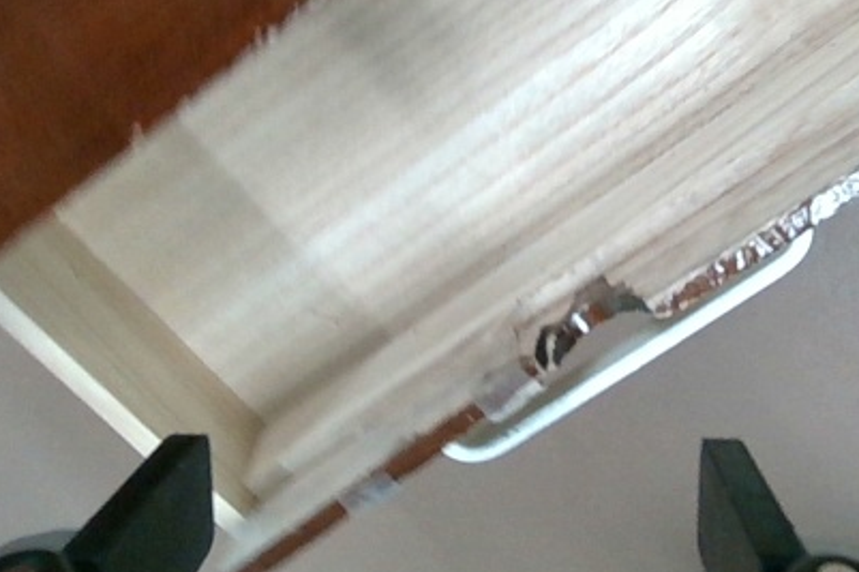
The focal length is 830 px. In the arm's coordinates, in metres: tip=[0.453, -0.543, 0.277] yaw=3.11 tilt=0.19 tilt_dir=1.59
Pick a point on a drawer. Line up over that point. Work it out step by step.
Drawer: at (703, 13)
Where the gripper would land: (476, 211)
Error right in the picture ≈ 0.085 m
Error up in the picture ≈ 0.073 m
Picture right, in the arm's axes = (cos(yaw), sin(yaw)) = (cos(3.11), sin(3.11)) = (-1.000, 0.032)
Picture up, in the arm's axes = (-sin(yaw), cos(yaw)) = (-0.032, -1.000)
Move = error right * picture right + error up * picture up = 0.085 * (-1.000, 0.032) + 0.073 * (-0.032, -1.000) = (-0.087, -0.070) m
New position = tip + move = (0.453, -0.543) + (-0.087, -0.070) = (0.366, -0.613) m
Distance to move = sqrt((-0.087)^2 + (-0.070)^2) = 0.112 m
Lined up before the move (within 0.02 m)? 0.112 >= 0.02, so no
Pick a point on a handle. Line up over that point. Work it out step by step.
Handle: at (489, 446)
Where the gripper would land: (476, 211)
Error right in the picture ≈ 0.003 m
Error up in the picture ≈ -0.089 m
Picture right, in the arm's axes = (cos(yaw), sin(yaw)) = (cos(3.11), sin(3.11)) = (-1.000, 0.032)
Picture up, in the arm's axes = (-sin(yaw), cos(yaw)) = (-0.032, -1.000)
Move = error right * picture right + error up * picture up = 0.003 * (-1.000, 0.032) + (-0.089) * (-0.032, -1.000) = (0.000, 0.089) m
New position = tip + move = (0.453, -0.543) + (0.000, 0.089) = (0.453, -0.454) m
Distance to move = sqrt(0.000^2 + 0.089^2) = 0.089 m
Lined up before the move (within 0.02 m)? 0.089 >= 0.02, so no
